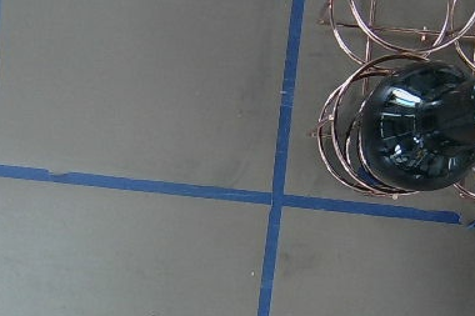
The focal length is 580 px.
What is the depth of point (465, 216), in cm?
48.2
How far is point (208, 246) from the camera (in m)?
0.484
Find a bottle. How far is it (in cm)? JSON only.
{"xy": [431, 119], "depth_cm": 28.0}
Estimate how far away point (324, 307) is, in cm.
49.0
